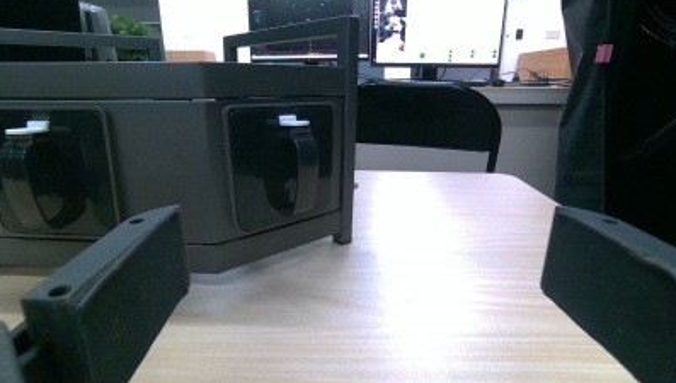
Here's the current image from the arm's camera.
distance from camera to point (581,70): 1.22 m
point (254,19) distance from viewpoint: 1.84 m
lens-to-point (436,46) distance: 1.76 m
